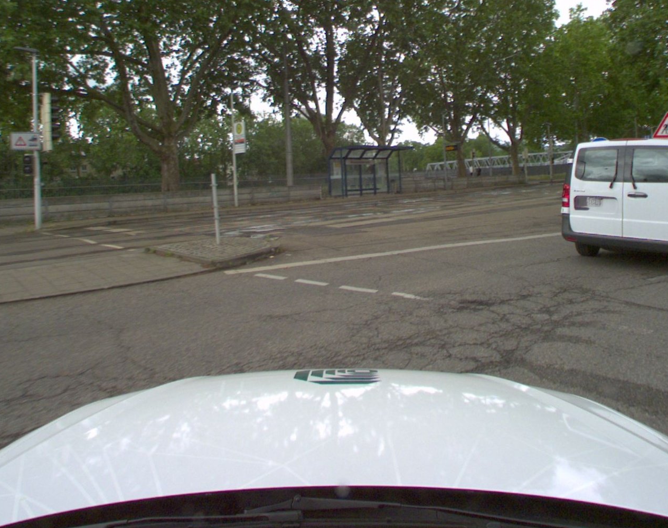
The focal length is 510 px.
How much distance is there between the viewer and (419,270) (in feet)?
24.2

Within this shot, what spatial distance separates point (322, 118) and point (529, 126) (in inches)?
1465

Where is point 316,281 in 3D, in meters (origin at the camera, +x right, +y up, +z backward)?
(-0.23, -0.20, -6.64)

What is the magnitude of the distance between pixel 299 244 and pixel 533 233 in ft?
16.1

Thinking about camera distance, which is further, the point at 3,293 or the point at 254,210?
the point at 254,210

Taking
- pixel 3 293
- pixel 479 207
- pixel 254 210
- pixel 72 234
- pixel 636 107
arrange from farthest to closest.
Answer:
1. pixel 636 107
2. pixel 254 210
3. pixel 479 207
4. pixel 72 234
5. pixel 3 293

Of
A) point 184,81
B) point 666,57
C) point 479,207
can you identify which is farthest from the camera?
point 184,81

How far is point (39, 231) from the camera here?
1353 centimetres

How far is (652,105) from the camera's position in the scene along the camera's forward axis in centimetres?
7106

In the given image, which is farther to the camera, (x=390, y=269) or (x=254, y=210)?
(x=254, y=210)

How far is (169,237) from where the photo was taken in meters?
11.0

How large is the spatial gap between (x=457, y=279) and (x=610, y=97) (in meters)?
69.6

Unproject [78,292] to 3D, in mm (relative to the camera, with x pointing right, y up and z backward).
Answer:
(-3133, -319, -6409)

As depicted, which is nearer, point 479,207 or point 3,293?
point 3,293

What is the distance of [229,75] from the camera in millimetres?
26860

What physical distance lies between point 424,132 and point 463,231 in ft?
142

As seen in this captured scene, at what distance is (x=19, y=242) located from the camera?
11.0 m

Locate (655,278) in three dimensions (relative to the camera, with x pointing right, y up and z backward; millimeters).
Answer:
(4180, -158, -6828)

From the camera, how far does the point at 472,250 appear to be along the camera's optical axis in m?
8.82

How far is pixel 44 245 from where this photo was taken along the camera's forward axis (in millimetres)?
10249

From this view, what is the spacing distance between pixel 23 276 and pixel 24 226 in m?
9.76

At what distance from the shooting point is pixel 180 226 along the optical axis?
13.2 meters

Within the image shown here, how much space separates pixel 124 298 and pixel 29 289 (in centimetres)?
136
